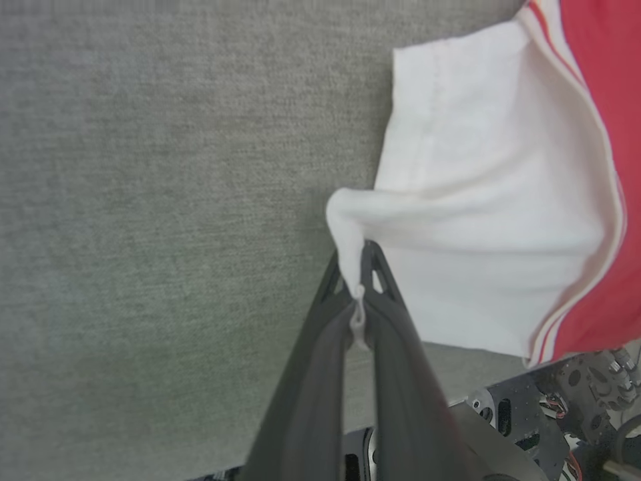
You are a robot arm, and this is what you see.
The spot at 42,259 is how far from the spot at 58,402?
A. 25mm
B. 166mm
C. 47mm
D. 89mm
C
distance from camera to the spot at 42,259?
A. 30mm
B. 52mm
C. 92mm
C
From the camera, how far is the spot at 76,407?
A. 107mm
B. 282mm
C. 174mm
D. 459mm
A
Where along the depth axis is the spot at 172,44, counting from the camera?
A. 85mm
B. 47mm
A
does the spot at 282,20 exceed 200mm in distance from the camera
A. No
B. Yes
A
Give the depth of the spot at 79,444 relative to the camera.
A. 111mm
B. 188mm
A
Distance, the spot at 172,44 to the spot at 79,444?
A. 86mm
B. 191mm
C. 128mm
C
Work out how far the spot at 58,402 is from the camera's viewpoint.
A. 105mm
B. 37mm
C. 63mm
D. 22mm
A
